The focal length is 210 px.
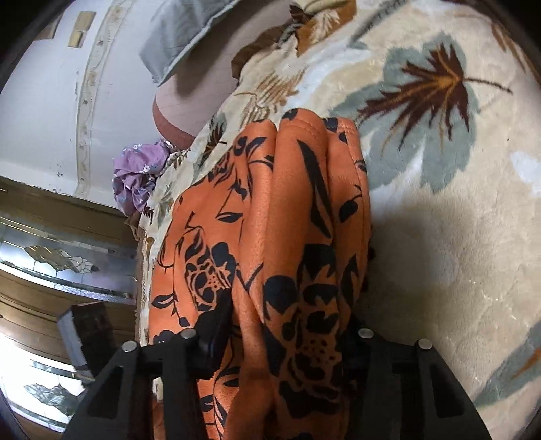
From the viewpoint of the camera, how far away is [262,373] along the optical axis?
0.071 meters

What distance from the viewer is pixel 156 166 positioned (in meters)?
0.558

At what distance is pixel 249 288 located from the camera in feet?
0.263

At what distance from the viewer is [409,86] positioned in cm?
9.7

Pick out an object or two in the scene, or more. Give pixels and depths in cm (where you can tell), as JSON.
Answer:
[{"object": "purple cloth", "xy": [138, 172], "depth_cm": 55.0}, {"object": "wooden glass cabinet", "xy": [50, 270]}]

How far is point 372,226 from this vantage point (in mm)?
115

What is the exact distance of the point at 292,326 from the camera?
0.072m

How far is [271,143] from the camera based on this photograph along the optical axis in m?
0.102

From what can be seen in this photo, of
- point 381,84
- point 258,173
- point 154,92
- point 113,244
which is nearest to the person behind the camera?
point 258,173

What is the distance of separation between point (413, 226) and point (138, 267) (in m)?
0.928

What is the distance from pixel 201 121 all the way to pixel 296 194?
495mm

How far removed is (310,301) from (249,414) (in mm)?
54

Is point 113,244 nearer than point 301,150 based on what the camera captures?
No

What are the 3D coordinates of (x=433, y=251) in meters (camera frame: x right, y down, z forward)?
(0.081, 0.007, 0.083)

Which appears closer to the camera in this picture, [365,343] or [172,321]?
[365,343]

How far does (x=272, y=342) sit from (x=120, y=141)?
3.660 feet

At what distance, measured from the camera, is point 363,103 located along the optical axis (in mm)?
128

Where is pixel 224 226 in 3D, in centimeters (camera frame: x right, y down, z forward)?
(-3.2, -0.7, 12.9)
